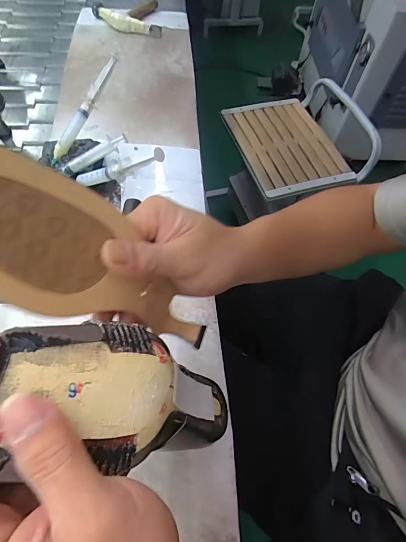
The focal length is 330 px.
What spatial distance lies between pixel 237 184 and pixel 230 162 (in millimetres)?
90

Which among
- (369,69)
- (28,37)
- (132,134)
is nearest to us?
(132,134)

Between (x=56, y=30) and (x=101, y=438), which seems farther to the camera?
(x=56, y=30)

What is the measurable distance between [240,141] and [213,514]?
35.91 inches

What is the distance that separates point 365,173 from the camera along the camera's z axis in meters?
0.934

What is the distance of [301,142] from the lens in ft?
3.289

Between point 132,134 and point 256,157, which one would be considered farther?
point 256,157

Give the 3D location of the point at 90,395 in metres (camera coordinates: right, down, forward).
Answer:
(-0.059, 0.065, 0.174)

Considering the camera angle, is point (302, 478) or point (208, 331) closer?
point (208, 331)

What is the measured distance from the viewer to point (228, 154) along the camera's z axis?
4.126 feet

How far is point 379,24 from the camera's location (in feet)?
3.561

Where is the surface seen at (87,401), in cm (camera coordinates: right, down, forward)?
(-6.0, 6.7, 17.1)

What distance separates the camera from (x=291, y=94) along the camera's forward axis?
1.944m

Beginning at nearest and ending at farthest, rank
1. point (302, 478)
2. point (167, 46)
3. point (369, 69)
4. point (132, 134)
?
point (302, 478) → point (132, 134) → point (167, 46) → point (369, 69)

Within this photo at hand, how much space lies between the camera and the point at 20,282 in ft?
0.589

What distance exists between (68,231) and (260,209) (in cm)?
99.3

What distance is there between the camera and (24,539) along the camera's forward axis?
0.128 meters

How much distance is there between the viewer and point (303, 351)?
0.539 meters

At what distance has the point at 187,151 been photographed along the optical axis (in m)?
0.558

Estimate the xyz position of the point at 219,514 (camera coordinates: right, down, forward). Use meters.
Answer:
(0.016, 0.227, 0.310)

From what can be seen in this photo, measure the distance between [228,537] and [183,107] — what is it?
2.042ft

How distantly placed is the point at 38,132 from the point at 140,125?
0.218m

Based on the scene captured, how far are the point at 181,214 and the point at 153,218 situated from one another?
22 mm
